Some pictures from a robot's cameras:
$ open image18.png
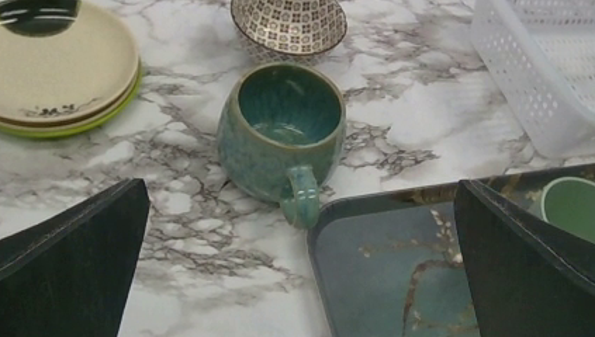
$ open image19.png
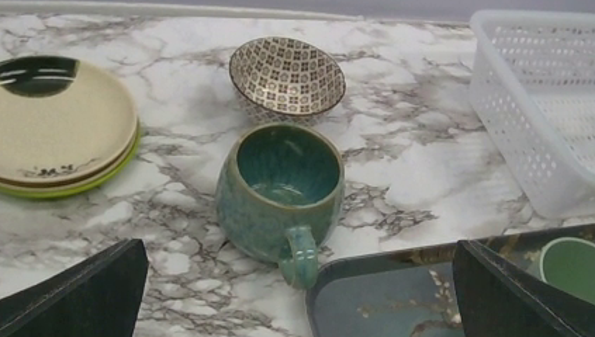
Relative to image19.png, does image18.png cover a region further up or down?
Down

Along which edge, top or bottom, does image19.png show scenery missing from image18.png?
Top

